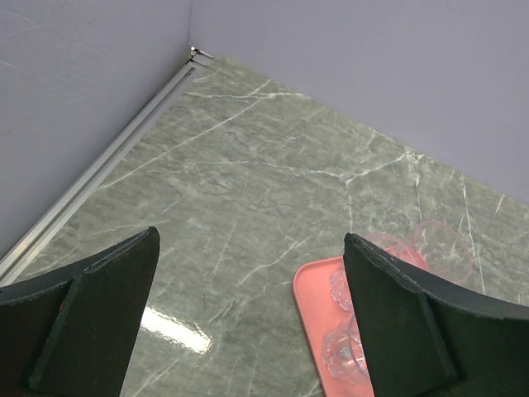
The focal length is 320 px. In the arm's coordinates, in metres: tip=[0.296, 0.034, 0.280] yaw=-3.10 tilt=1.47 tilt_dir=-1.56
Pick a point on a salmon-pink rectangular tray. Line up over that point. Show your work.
Salmon-pink rectangular tray: at (322, 314)
Where the gripper would land: (195, 340)
Offset right in the image: about 0.156 m
Offset up in the image: about 0.039 m
Image right, in the arm's axes = (cos(yaw), sin(yaw)) = (cos(-3.10), sin(-3.10)) = (-0.999, -0.042)
Image up, in the arm's axes = (-sin(yaw), cos(yaw)) = (0.042, -0.999)
Move = offset right * image right + offset up * image up = 0.156 * (-0.999, -0.042) + 0.039 * (0.042, -0.999) = (-0.154, -0.046) m
New position = tip + move = (0.296, 0.034) + (-0.154, -0.046) = (0.142, -0.012) m
Distance to move = sqrt((-0.154)^2 + (-0.046)^2) = 0.161 m
Lined up to begin with (within 0.02 m)? 0.161 >= 0.02, so no
